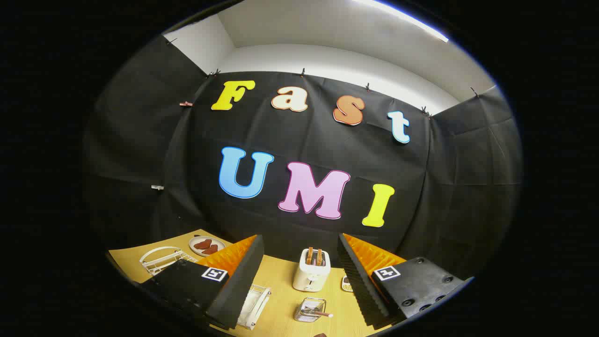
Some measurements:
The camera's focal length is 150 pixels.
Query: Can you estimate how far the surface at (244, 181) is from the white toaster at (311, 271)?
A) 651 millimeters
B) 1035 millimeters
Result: A)
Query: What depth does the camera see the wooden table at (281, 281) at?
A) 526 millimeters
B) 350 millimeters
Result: A)
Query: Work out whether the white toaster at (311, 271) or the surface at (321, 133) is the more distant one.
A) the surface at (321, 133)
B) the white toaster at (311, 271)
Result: A)
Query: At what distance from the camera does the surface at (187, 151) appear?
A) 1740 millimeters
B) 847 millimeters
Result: B)
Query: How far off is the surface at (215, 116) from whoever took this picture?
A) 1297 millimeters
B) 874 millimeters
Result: B)
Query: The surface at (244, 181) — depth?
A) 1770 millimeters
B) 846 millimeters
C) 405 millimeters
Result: B)
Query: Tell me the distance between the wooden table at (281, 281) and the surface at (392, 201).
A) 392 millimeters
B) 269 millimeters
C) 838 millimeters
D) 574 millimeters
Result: C)
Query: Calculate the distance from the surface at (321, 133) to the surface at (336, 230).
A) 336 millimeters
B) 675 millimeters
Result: B)
